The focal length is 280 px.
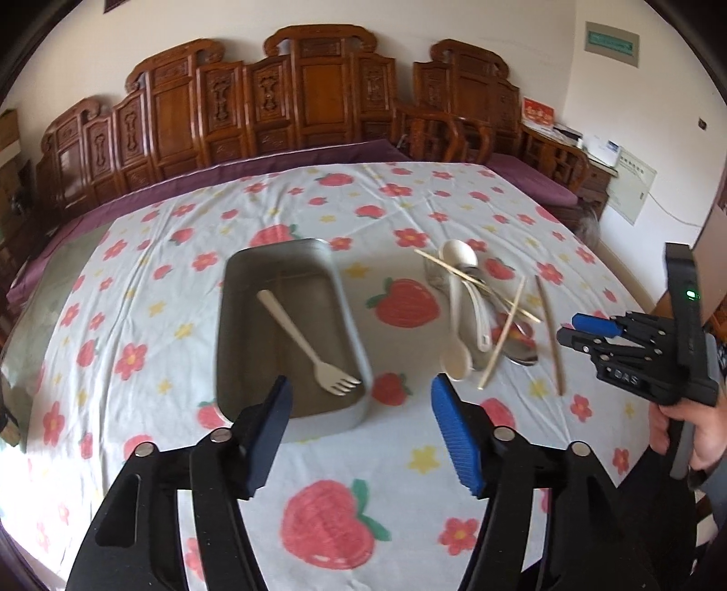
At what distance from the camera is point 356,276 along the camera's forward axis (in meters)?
0.358

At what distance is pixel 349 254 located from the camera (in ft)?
1.270

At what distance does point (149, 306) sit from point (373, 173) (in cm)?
54.1

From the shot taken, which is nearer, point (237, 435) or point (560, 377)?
point (237, 435)

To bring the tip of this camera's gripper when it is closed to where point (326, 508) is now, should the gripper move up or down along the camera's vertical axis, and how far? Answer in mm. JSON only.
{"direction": "down", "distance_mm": 123}

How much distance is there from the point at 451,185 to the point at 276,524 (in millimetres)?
680

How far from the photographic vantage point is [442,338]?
29.7 centimetres

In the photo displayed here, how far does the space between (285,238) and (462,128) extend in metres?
0.703

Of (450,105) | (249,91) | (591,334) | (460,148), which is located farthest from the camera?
(450,105)

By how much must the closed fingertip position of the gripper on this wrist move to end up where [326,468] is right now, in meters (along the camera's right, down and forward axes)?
(-0.030, 0.096, 0.072)

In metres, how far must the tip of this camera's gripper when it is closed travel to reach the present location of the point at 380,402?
0.126

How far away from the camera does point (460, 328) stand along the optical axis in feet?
1.007

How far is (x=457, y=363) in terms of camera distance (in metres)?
0.265

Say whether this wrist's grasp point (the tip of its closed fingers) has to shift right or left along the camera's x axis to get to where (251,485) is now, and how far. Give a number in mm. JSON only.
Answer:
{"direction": "left", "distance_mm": 30}

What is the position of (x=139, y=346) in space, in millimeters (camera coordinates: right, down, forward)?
(-280, 46, 266)

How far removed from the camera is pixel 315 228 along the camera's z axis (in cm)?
43.1

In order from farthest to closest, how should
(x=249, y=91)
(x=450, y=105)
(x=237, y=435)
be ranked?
(x=450, y=105) → (x=249, y=91) → (x=237, y=435)

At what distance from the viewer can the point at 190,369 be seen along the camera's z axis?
0.833 feet

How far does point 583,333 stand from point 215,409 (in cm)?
35.8

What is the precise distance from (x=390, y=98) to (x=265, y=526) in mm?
1494

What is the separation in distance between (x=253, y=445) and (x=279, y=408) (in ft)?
0.084

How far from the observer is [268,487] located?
18.7cm

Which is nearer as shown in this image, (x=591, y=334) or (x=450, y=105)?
(x=591, y=334)

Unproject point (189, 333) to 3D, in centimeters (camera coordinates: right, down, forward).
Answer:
(-20.6, 2.9, 28.5)

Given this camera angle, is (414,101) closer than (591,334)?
No

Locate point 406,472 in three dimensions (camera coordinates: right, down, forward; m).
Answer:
(0.036, 0.135, 0.202)

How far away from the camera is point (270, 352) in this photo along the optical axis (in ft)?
0.904
